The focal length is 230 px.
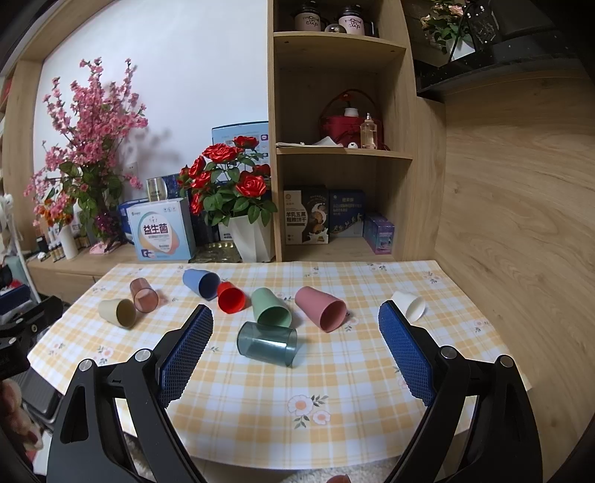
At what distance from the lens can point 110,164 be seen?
80.3 centimetres

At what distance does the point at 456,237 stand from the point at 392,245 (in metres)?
0.27

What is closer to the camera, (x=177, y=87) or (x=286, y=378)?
(x=286, y=378)

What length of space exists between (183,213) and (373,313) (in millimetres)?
716

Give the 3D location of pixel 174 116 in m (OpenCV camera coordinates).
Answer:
(-0.574, -0.630, 0.863)

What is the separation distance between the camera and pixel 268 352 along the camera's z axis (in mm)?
346

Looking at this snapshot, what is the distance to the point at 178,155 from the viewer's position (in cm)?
94.3

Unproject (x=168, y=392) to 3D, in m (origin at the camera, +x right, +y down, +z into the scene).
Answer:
(-0.045, 0.053, 0.062)

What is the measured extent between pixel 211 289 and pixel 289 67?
2.810 feet

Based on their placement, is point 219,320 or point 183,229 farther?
point 183,229

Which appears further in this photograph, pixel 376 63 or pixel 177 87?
pixel 177 87

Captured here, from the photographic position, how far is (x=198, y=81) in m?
0.80

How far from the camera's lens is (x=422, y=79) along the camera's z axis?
0.47 m

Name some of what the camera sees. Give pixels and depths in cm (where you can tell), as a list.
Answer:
- dark teal see-through cup (267, 344)
- checked tablecloth (335, 390): 31.5 cm

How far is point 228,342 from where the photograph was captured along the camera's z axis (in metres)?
0.42

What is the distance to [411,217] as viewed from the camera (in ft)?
2.17

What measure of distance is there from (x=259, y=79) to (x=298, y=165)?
0.44 metres

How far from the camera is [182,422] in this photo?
24.3 centimetres
